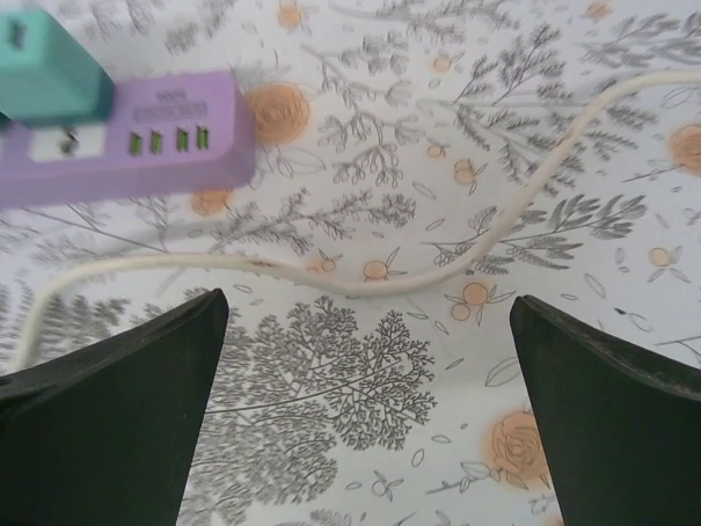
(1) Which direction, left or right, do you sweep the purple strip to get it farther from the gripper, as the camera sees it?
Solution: Left
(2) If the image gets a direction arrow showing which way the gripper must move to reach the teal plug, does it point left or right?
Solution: Left
